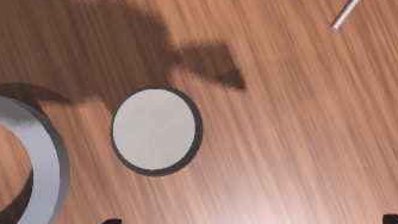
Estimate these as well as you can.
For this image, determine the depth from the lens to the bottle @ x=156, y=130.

~5.8 in.

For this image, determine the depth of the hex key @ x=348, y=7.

~10.8 in.

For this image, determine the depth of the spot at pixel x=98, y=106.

~10.3 in.

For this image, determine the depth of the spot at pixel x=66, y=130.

~10.2 in.

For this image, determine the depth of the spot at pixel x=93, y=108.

~10.3 in.

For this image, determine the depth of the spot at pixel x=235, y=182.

~10.5 in.

